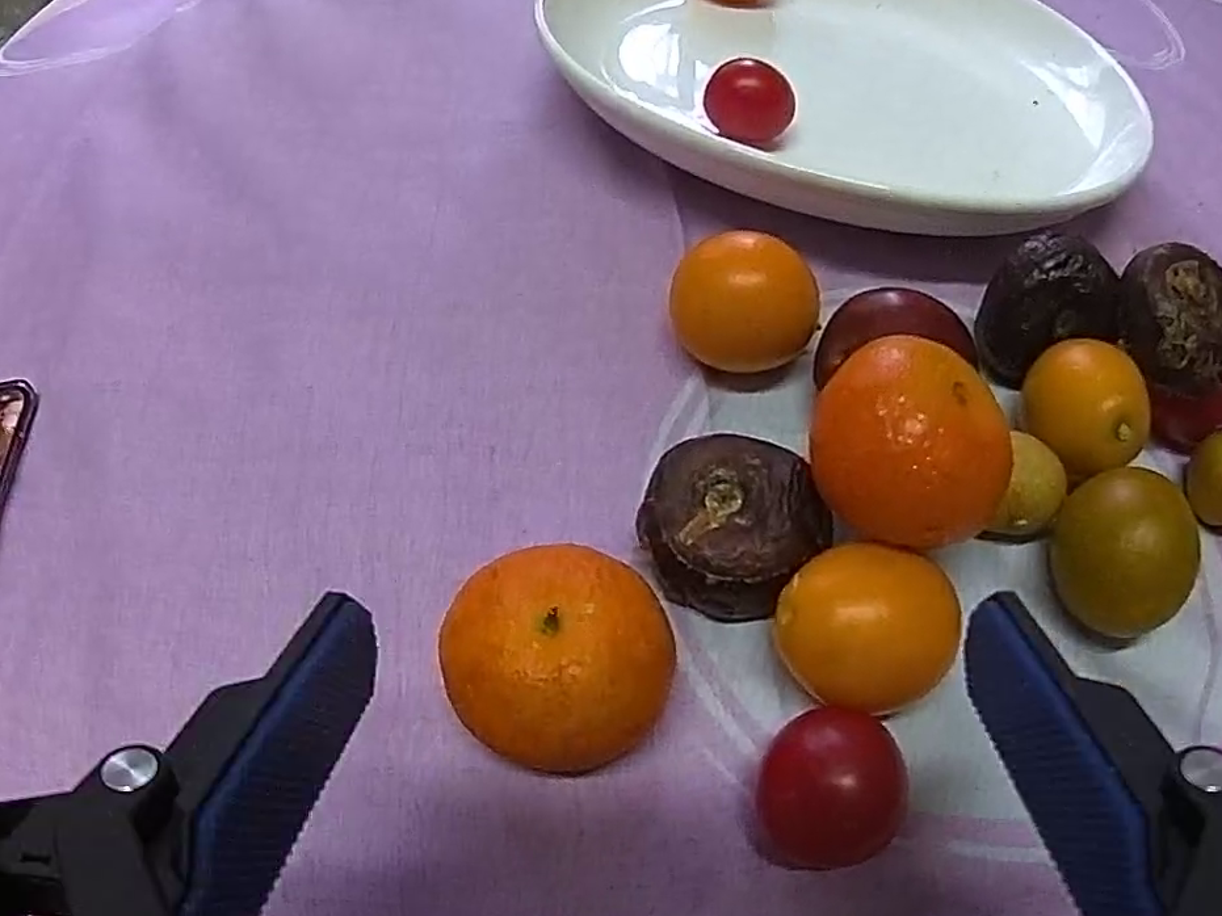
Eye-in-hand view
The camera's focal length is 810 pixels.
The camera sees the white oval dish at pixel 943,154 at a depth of 29 cm.
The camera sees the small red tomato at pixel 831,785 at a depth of 13 cm.
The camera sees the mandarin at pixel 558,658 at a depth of 13 cm.
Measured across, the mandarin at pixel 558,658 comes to 4 cm.
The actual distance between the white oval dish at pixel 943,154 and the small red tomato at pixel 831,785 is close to 24 cm.
